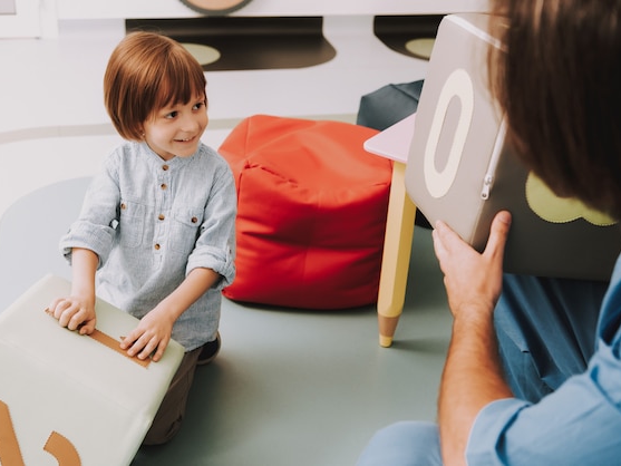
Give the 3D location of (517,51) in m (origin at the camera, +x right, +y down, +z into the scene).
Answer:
(0.20, -0.18, 0.78)

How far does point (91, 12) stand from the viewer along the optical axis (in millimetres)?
3381

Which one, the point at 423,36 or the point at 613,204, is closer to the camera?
the point at 613,204

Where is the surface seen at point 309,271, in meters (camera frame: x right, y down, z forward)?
(0.00, 0.09, 1.87)

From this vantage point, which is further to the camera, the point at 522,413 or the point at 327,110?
the point at 327,110

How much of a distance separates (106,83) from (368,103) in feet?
3.70

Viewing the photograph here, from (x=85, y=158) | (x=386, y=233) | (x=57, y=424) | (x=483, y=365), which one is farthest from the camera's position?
(x=85, y=158)

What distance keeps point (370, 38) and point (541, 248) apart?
8.84ft

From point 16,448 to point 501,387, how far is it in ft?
2.48

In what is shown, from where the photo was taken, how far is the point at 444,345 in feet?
6.05

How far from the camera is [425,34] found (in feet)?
12.8

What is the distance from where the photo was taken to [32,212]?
2.17 metres

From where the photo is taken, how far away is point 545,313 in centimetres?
126

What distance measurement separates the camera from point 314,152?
6.45 ft

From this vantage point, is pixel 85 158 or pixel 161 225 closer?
pixel 161 225

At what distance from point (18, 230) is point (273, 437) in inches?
38.3

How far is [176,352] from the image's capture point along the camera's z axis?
1.39 m

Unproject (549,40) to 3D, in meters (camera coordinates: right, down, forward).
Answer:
(0.22, -0.18, 0.74)

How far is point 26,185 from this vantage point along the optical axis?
2.30 m

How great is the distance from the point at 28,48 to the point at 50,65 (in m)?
0.23

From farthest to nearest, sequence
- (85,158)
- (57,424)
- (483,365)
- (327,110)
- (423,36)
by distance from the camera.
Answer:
(423,36)
(327,110)
(85,158)
(57,424)
(483,365)

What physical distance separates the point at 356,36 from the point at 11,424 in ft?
9.52

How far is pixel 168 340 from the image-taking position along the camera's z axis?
1.40m
